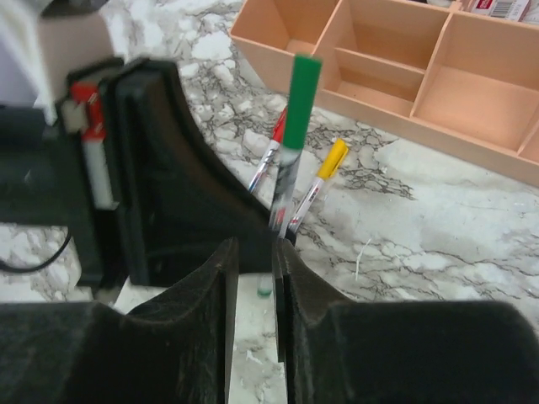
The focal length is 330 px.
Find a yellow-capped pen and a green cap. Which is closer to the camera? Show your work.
Yellow-capped pen: at (338, 153), depth ≈ 31.1 cm
Green cap: at (306, 71), depth ≈ 13.1 cm
Depths: 13.1 < 31.1
Closer: green cap
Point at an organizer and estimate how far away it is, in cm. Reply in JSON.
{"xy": [440, 77], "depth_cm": 27.5}
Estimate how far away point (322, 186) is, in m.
0.321
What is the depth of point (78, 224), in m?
0.131
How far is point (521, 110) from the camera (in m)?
0.251
